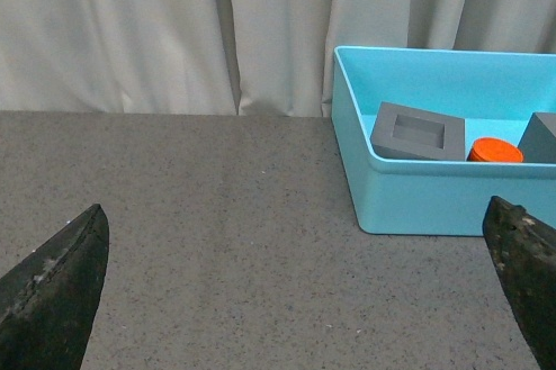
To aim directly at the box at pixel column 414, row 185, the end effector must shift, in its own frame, down.
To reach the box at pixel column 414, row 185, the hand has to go right.
